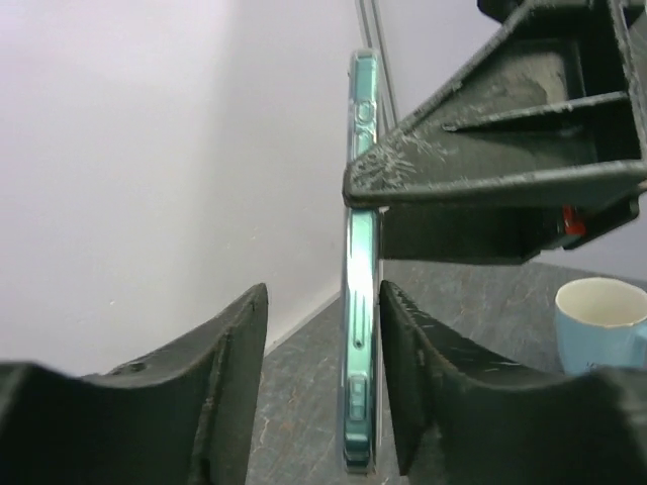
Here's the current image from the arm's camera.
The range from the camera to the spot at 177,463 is 2.5 inches.
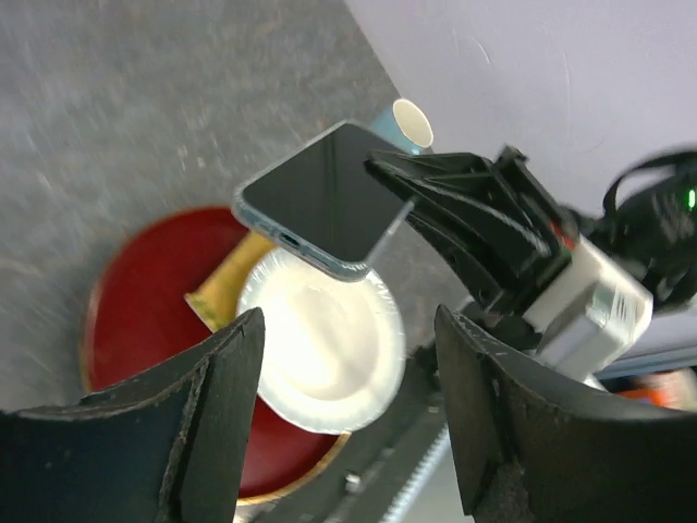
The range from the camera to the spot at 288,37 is 27.2 inches.
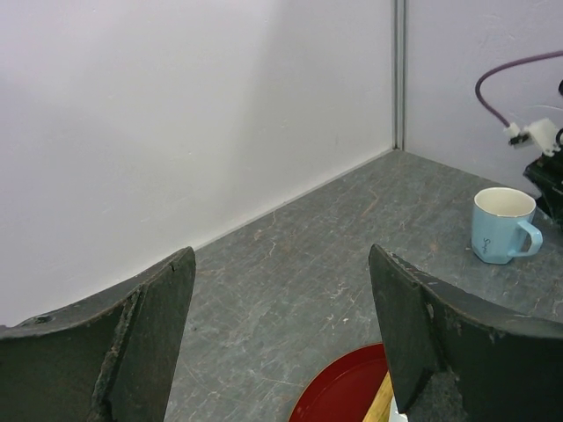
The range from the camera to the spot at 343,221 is 29.4 inches.
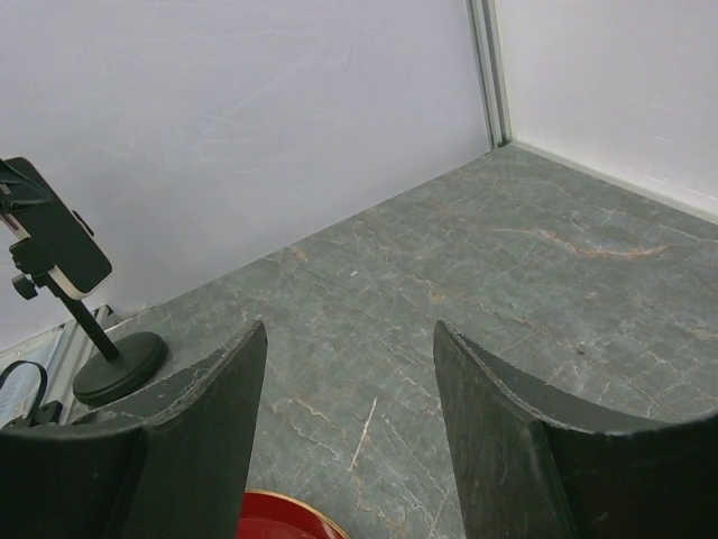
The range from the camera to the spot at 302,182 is 28.1 inches.
